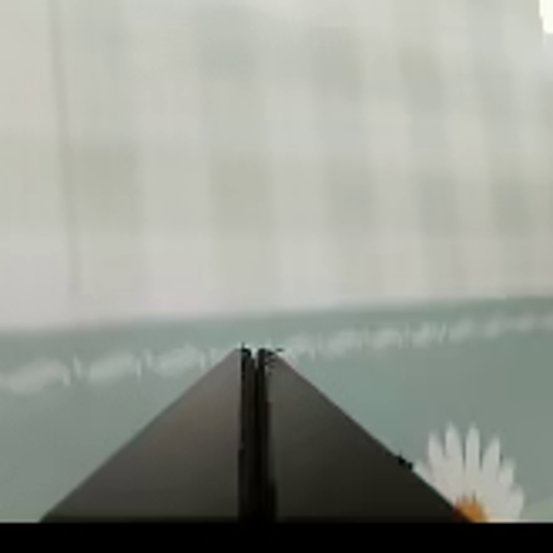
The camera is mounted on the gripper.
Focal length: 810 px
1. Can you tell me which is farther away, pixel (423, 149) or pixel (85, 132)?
pixel (423, 149)
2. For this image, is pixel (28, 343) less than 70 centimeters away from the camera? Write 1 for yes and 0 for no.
1
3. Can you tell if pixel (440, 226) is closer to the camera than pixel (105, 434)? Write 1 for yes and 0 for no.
0
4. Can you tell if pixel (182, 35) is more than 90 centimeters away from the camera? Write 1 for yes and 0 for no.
0
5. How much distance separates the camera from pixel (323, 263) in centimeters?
42.4
